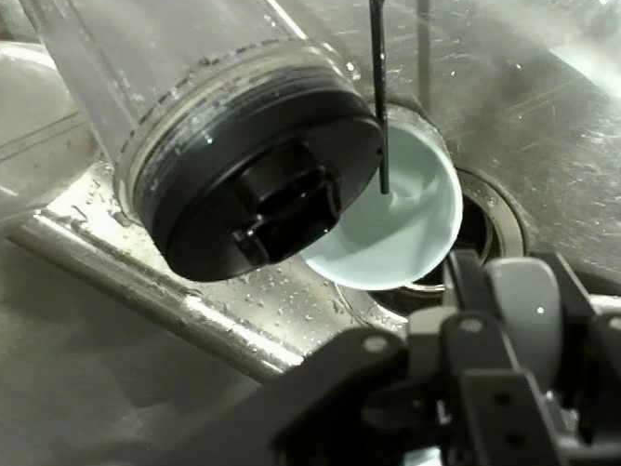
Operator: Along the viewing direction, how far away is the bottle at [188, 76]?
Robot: approximately 0.23 m
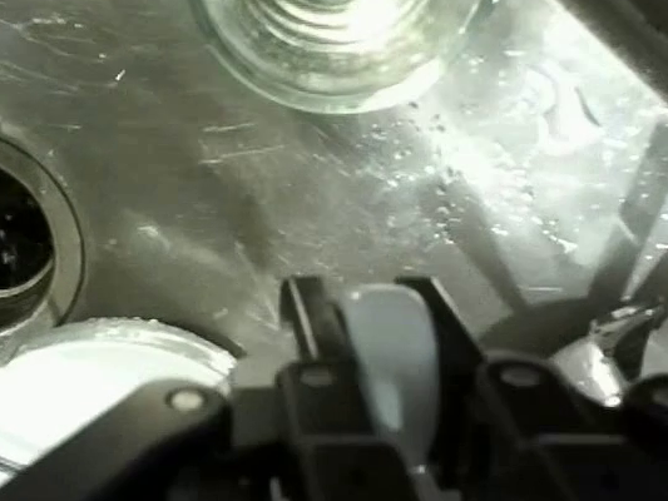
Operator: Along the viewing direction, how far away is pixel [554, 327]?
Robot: approximately 0.43 m
